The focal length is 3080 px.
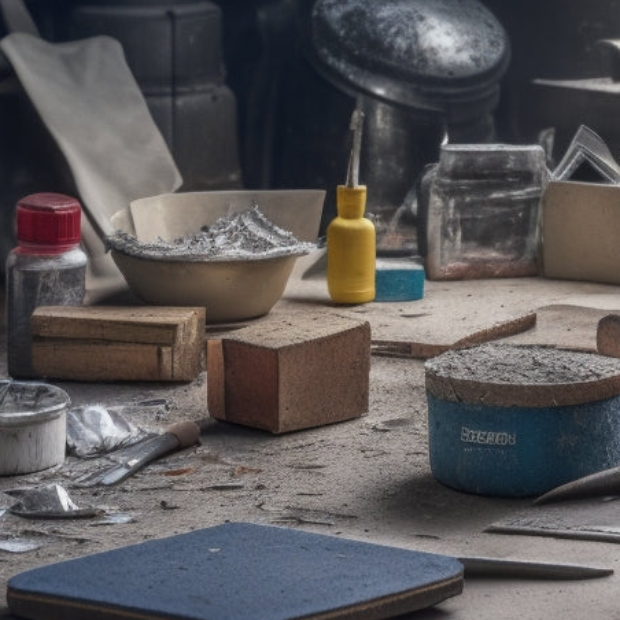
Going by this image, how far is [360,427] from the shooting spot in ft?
11.6

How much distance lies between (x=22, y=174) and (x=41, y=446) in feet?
6.85

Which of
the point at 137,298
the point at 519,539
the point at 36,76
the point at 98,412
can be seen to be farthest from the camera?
the point at 36,76

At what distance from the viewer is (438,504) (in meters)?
3.07

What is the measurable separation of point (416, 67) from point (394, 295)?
1.34 meters

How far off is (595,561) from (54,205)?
129cm

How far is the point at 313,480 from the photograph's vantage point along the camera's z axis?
3188 mm

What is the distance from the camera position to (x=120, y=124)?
17.7 ft

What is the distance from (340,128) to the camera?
604 centimetres

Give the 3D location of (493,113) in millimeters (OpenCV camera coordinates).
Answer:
(400, -430, 6722)

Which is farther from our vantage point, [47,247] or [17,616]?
[47,247]

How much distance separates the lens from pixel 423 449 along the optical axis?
3397 millimetres

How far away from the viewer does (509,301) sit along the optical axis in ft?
15.0

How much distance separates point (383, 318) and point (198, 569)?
1887mm

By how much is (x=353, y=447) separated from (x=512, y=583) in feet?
2.48

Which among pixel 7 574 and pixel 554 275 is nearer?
pixel 7 574

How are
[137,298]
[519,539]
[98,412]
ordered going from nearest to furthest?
[519,539] < [98,412] < [137,298]

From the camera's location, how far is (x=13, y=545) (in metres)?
2.81

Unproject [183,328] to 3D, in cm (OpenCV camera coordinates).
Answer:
(-16, 2, 382)

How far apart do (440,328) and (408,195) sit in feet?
4.60

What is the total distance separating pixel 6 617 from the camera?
2489 millimetres

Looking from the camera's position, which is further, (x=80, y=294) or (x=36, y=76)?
(x=36, y=76)

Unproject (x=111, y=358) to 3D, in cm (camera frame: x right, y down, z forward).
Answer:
(-24, 6, 380)
